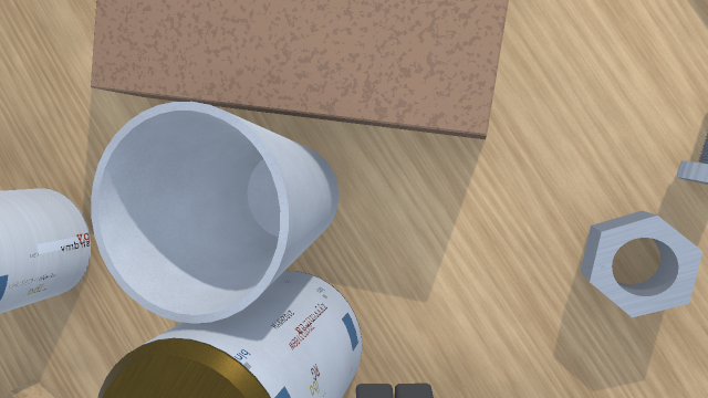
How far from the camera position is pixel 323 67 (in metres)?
0.21

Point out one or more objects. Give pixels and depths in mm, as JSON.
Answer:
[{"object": "can", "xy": [251, 349], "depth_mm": 167}, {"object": "nut", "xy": [667, 275], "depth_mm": 209}, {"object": "cup", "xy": [205, 209], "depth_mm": 230}]

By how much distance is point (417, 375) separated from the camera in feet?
0.83

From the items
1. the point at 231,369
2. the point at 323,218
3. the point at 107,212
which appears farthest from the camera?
the point at 323,218

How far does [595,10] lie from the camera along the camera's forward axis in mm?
218

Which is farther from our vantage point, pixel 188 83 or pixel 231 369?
pixel 188 83

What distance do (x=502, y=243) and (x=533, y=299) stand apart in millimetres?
30

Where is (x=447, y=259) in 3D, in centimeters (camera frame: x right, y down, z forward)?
(4.7, 3.0, 24.3)

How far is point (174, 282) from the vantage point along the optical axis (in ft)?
0.62

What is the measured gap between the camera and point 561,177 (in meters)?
0.23

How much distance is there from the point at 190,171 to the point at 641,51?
0.676ft

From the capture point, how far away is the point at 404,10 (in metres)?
0.20

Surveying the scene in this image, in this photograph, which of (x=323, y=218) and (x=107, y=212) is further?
(x=323, y=218)

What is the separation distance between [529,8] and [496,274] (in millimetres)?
126

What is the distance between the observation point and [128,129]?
0.17 meters

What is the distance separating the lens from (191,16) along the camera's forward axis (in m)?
0.22

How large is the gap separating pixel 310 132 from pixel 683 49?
174 millimetres

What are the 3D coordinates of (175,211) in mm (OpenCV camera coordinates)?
(-77, 6, 211)
